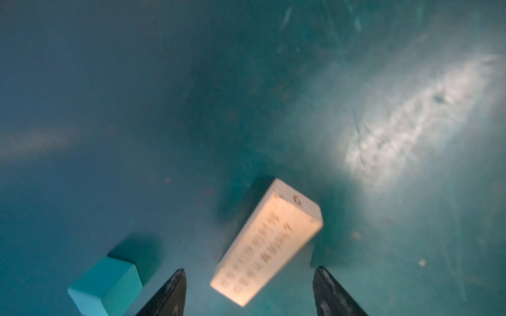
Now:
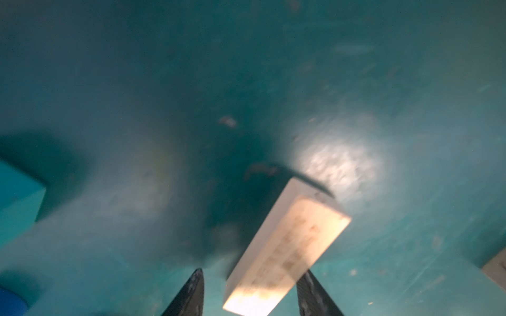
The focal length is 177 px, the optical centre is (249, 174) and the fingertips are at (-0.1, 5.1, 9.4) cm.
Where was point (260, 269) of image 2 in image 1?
[240, 255]
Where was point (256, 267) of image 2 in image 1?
[237, 253]
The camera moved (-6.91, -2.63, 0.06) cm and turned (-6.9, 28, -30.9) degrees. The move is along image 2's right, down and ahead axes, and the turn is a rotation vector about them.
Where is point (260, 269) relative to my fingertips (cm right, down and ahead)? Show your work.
Same point in image 1: (240, 255)
Lens distortion: small
Without the rotation = (240, 255) rotated by (6.9, -28, 30.9) degrees = (105, 201)
Disparity in x = 105 - 260 = -155 px
Pixels from centre = 105 - 249 = -144 px
Depth = (focal length * move right - pixels from centre * move ahead) / disparity = (177 * (-6.91) - (-144) * 0.06) / (-155) = (-1223.07 - (-8.64)) / (-155) = -1214.43 / (-155) = 7.8 cm
Right of the camera ≈ 0.5 cm
Down from the camera ≈ 3.9 cm
From the fingertips = (right, down, depth) - fingertips = (0.5, 3.9, 7.8) - (-0.1, 5.1, 9.4) = (0.6, -1.2, -1.6) cm
Between the fingers? maybe
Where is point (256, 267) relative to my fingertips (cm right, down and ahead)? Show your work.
Same point in image 1: (237, 253)
Lens distortion: small
Without the rotation = (237, 253) rotated by (6.9, -28, 30.9) degrees = (102, 198)
Disparity in x = 102 - 256 = -154 px
Pixels from centre = 102 - 249 = -147 px
Depth = (focal length * move right - pixels from centre * move ahead) / disparity = (177 * (-6.91) - (-147) * 0.06) / (-154) = (-1223.07 - (-8.82)) / (-154) = -1214.25 / (-154) = 7.9 cm
Right of the camera ≈ 0.3 cm
Down from the camera ≈ 3.8 cm
From the fingertips = (right, down, depth) - fingertips = (0.3, 3.8, 7.9) - (-0.1, 5.1, 9.4) = (0.4, -1.3, -1.5) cm
Between the fingers? no
